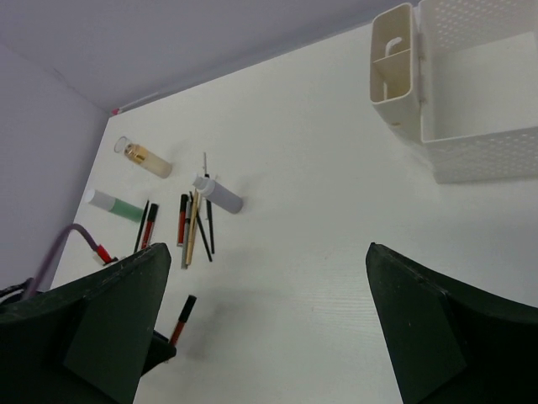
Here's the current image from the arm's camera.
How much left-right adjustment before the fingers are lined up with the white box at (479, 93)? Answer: 10.5 inches to the right
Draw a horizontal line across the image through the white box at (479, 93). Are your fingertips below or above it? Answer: below
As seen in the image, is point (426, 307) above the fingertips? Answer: no
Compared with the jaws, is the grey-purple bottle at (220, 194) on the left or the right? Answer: left
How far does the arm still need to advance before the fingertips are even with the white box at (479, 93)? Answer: 11.6 inches
